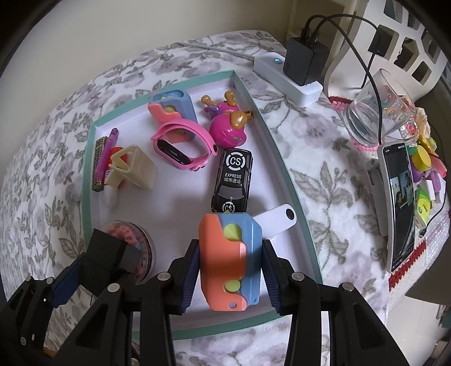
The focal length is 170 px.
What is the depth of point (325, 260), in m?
0.159
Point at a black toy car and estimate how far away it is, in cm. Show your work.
Position in the image: (230, 196)
Edges: (216, 178), (249, 184)
Span in pixels = √((249 - 216)² + (184 - 178)²) = 34 px
True span ≈ 3.1 cm
Distance from the camera = focal length × true span / span in pixels = 170 × 3.1 / 34 = 15.5 cm
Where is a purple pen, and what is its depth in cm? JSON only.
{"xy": [101, 168], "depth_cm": 16.5}
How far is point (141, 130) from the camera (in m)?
0.207
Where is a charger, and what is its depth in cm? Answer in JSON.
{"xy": [306, 60], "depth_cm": 14.3}
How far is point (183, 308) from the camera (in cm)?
6.9
